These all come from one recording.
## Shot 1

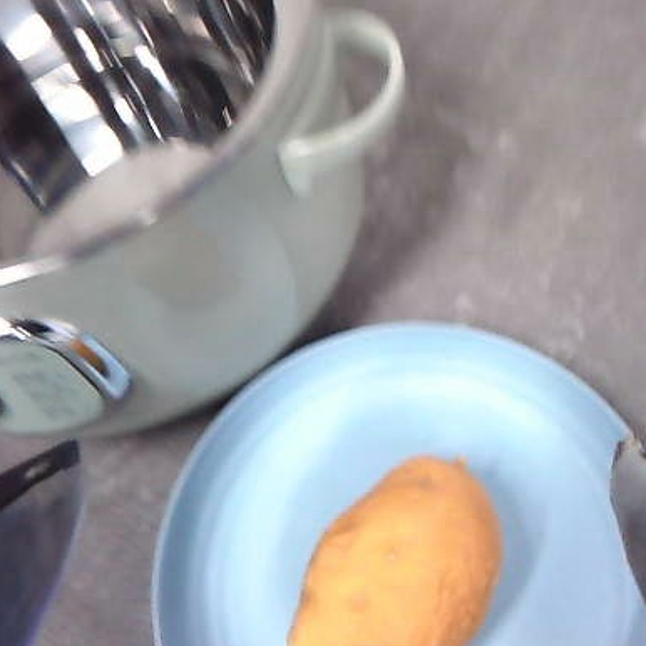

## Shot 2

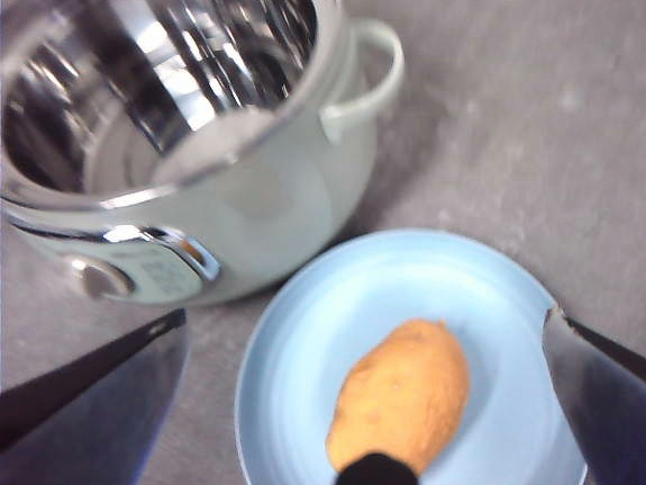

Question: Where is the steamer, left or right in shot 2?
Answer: left

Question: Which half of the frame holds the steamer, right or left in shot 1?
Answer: left

